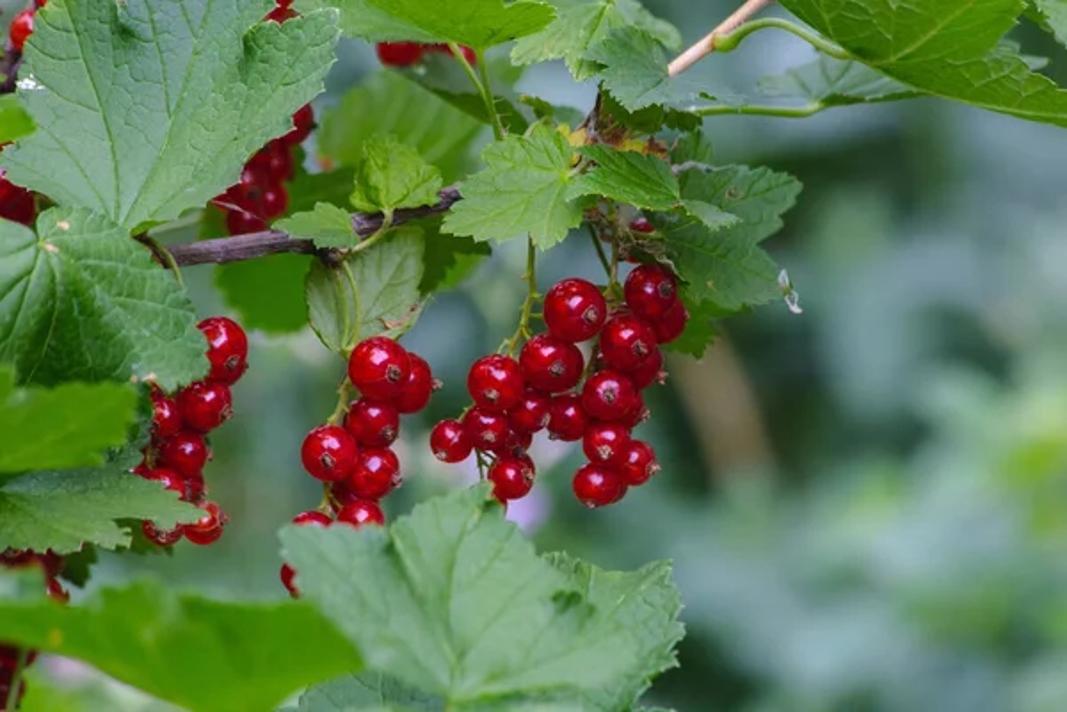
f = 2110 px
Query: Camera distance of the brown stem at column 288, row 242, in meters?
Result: 0.366
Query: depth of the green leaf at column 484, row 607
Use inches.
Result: 12.1
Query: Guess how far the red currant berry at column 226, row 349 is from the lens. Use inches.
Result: 14.1
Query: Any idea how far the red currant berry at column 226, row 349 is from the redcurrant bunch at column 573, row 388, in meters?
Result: 0.068
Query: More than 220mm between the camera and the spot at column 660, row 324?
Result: yes
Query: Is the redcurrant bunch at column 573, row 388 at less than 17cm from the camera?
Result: no
